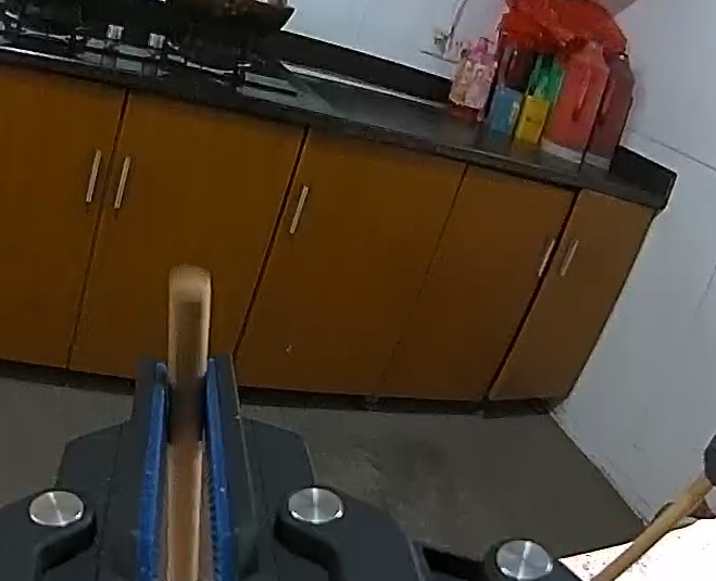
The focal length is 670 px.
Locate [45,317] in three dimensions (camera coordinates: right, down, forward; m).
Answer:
(-0.675, 0.070, 1.350)

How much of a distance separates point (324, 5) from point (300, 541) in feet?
6.338

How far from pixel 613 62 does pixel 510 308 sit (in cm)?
83.0

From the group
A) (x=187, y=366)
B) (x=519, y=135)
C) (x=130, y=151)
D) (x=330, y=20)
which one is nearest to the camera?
(x=187, y=366)

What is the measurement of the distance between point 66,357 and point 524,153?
4.229 ft

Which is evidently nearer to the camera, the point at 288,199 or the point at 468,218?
the point at 288,199

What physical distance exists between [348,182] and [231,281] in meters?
0.338

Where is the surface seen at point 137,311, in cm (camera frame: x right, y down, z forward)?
(-48.3, 5.0, 142.6)

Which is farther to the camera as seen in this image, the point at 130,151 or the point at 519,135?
the point at 519,135

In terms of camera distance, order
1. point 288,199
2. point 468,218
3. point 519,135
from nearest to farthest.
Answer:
1. point 288,199
2. point 468,218
3. point 519,135

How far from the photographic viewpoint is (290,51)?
183.2cm

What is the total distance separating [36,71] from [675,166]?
1771mm

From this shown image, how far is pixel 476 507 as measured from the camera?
64.75 inches

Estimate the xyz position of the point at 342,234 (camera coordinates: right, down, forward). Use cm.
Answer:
(-3.4, -12.8, 152.6)

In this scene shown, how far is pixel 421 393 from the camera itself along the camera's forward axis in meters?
1.885

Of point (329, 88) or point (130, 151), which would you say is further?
point (329, 88)

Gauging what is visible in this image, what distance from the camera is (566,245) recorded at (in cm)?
181.3

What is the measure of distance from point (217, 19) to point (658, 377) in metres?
1.582

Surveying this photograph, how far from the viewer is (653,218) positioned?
194.1 cm

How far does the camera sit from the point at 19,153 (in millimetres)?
1153

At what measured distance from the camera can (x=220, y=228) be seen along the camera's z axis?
1400mm

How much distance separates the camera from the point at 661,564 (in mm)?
608

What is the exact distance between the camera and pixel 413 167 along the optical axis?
151.6 cm
